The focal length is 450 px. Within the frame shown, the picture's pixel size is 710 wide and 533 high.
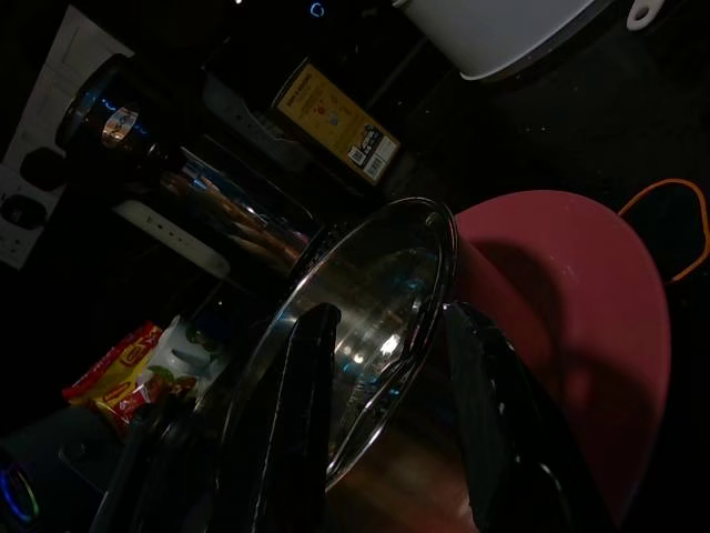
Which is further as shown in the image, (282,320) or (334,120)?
(334,120)

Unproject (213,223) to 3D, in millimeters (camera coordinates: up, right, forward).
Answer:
(37, -133, 408)

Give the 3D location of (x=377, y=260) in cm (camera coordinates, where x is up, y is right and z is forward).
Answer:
(0.2, 0.9, 22.2)

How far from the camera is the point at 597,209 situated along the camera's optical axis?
0.634 ft

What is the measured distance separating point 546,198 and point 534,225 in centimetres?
1.6

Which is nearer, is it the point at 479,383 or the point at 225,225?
the point at 479,383

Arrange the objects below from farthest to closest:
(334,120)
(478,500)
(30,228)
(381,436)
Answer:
(30,228)
(334,120)
(381,436)
(478,500)

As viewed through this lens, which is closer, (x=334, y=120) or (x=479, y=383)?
(x=479, y=383)

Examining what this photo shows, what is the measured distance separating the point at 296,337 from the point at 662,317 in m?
0.119

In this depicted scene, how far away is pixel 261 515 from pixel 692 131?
23.8 cm

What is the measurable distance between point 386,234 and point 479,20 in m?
0.268

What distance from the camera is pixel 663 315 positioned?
0.461 ft

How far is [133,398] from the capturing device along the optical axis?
57.1cm

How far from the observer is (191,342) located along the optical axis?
1.874 ft

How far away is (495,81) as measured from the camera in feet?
1.422

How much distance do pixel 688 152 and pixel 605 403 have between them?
0.127 meters

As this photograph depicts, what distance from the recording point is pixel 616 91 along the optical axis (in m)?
0.275

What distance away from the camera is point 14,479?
46.0 centimetres

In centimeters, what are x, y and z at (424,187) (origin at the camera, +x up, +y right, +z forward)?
(8.0, 6.7, 46.4)

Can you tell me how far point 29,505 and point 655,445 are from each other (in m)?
0.573

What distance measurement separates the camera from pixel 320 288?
0.238 m

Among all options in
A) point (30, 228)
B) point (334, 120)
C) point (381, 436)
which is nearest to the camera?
point (381, 436)

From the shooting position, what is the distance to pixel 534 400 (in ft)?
0.246
